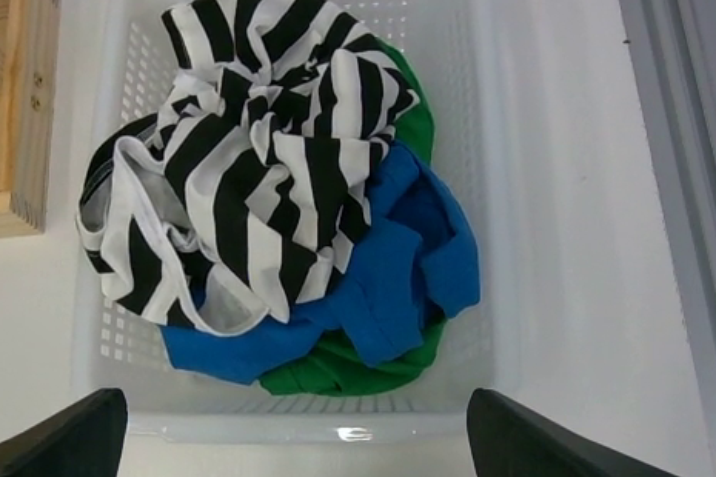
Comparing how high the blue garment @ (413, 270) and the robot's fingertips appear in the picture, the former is higher.
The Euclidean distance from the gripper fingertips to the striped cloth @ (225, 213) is 7.8 inches.
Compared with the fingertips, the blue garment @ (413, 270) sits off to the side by 2.7 inches to the right.
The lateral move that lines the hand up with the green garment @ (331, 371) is 0.9 inches to the right.
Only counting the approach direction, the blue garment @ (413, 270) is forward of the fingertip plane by 6.8 inches.
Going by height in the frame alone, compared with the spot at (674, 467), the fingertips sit higher.
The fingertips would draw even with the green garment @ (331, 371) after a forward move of 6.3 inches.
